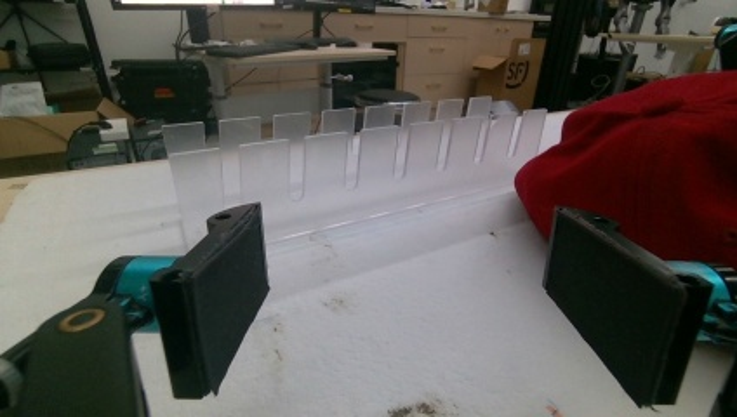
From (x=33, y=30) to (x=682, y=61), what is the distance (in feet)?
13.10

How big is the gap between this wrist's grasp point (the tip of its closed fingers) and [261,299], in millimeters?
44

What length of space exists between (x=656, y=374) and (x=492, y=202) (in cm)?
25.9

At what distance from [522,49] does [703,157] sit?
305.3 centimetres

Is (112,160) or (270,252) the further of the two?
(112,160)

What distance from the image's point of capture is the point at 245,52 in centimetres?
134.7

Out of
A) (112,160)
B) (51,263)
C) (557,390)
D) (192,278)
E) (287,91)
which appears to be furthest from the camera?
(287,91)

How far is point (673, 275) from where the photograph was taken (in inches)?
2.38

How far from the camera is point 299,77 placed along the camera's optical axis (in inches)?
89.12

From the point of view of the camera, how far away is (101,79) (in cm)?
241.8

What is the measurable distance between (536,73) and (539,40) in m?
0.24

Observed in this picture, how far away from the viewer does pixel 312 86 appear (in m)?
2.23

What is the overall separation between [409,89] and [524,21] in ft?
3.48

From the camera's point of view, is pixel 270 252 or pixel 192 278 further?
pixel 270 252

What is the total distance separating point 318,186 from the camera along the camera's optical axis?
251 mm

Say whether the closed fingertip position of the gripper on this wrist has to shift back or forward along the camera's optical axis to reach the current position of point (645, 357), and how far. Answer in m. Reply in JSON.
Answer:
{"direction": "back", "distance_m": 0.050}

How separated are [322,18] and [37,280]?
2.03 meters

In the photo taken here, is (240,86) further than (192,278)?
Yes

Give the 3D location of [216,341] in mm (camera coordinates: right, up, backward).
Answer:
(-30, -26, -75)

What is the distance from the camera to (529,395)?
0.15 m

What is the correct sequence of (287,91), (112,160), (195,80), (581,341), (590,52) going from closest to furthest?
(581,341) → (112,160) → (287,91) → (195,80) → (590,52)

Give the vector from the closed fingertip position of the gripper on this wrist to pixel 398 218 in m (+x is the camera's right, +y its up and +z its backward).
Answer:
(0.013, 0.000, -0.171)

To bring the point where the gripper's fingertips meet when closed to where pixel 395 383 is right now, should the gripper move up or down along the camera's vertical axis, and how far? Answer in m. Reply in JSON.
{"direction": "down", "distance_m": 0.066}

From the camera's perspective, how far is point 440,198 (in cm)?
30.8

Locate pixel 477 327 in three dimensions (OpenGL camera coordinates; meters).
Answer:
(0.054, -0.059, -0.187)

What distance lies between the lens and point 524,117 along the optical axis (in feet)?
1.03

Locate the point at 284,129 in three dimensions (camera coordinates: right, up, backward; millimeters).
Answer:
(-63, 59, -281)
